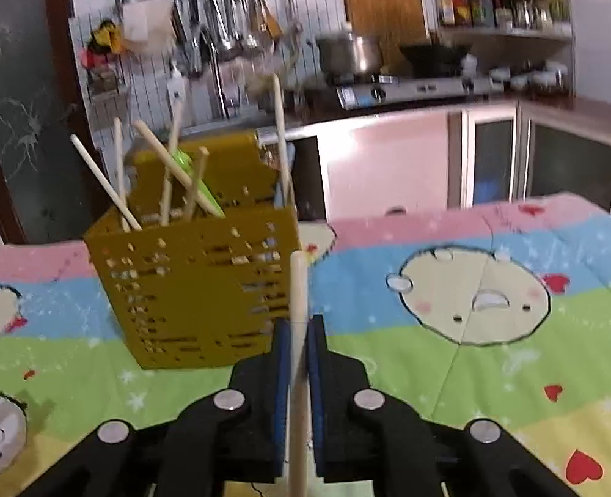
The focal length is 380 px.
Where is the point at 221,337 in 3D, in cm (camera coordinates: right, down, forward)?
(-6.3, 6.8, 27.6)

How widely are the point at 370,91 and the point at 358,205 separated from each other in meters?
0.406

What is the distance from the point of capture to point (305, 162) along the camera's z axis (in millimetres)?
1214

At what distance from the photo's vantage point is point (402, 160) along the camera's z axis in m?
1.312

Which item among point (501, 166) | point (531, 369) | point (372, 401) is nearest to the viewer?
point (372, 401)

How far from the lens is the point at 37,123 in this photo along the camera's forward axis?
1273 mm

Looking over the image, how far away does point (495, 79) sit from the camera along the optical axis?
165.5cm

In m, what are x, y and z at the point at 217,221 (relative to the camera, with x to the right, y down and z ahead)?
(-0.055, -0.017, 0.233)

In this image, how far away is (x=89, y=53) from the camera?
1.150 metres

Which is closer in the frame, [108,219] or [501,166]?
[108,219]

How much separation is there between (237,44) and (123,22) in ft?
1.539

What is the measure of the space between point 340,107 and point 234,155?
38.84 inches

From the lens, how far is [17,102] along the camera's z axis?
1.196m

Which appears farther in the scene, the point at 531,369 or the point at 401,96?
the point at 401,96

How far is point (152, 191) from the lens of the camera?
29.5 centimetres

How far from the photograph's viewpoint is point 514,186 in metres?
1.474

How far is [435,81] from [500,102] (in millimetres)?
309
